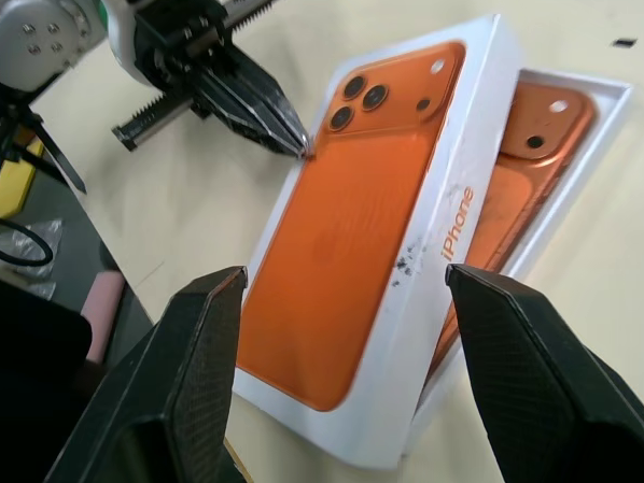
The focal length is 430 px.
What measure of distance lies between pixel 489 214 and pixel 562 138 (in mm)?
43

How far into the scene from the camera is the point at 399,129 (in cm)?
17.7

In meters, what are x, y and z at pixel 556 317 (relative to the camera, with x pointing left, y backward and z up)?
(-0.039, -0.071, -0.013)

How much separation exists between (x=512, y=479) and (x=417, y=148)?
4.75 inches

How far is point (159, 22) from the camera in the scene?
0.203 metres

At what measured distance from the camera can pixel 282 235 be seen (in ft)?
0.659

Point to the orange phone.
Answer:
[533,142]

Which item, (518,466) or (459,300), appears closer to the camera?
(518,466)

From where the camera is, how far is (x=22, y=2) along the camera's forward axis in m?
0.215

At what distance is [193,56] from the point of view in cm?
20.9

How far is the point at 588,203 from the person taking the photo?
169mm

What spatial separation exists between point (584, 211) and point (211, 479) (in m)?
0.166

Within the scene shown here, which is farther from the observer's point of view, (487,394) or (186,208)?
(186,208)

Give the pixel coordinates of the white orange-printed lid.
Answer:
[355,259]

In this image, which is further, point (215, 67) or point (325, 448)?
point (215, 67)

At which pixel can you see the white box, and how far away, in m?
(586,142), 0.174 m

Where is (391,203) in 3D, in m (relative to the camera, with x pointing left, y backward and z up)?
(-0.026, -0.161, 0.014)

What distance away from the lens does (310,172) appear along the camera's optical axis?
0.205 m

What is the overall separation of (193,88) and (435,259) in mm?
153

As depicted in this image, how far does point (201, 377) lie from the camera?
6.7 centimetres
